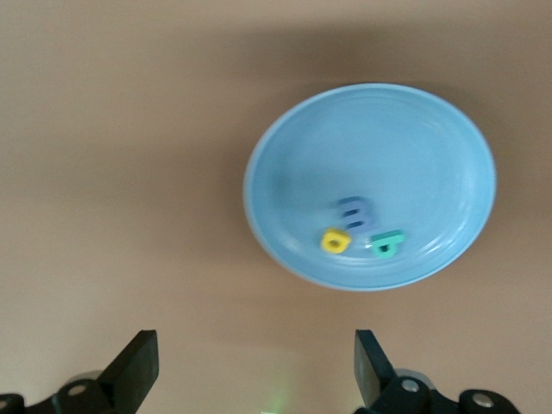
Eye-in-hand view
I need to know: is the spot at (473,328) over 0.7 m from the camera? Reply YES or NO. NO.
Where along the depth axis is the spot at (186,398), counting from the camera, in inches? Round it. The depth is 21 in.
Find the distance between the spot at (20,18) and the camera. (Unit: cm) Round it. Close to 26 cm.
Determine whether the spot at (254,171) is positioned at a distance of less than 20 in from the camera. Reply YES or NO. YES.
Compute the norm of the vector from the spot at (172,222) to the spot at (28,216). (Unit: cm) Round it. They're about 17 cm apart.
